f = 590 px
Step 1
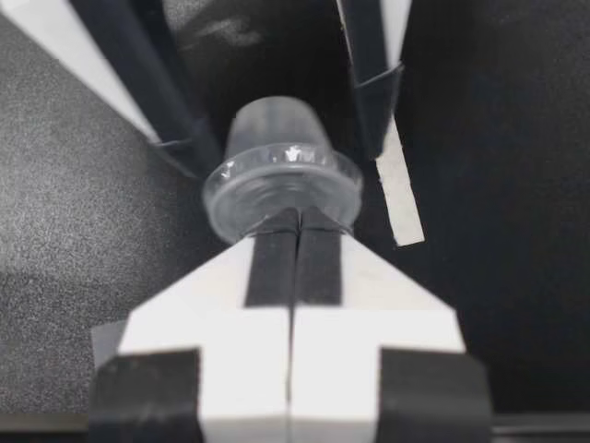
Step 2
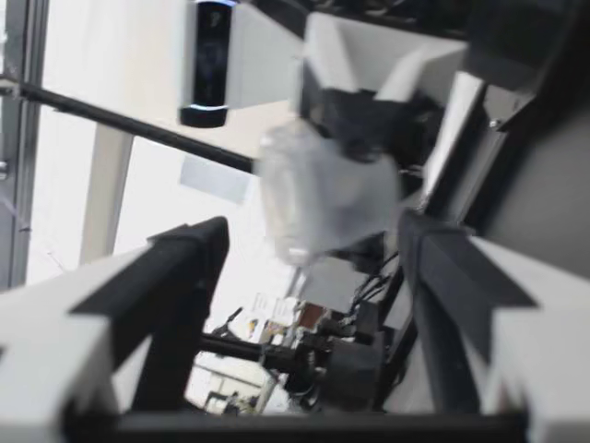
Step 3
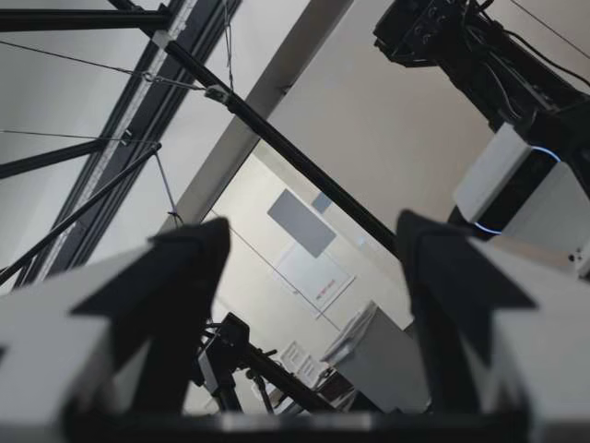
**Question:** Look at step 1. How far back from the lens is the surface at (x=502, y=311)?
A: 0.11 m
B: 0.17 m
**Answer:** B

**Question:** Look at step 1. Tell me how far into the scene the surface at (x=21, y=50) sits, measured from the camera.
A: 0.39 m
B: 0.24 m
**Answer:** B

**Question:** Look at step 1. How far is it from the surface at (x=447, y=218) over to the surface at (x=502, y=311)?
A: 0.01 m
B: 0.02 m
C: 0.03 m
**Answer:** C

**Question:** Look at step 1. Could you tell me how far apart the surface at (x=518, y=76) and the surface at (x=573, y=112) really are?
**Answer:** 0.02 m

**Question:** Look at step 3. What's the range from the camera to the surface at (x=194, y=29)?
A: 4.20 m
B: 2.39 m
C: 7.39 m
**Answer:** A

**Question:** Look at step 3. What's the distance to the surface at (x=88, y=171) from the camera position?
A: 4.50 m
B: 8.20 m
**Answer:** A

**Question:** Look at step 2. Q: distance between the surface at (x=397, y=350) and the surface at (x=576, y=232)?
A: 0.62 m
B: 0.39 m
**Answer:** B

